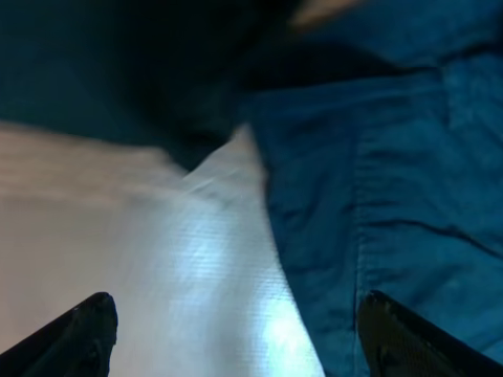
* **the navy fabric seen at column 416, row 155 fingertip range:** 6.6 in
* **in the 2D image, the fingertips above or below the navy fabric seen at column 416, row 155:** below
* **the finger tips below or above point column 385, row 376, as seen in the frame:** above
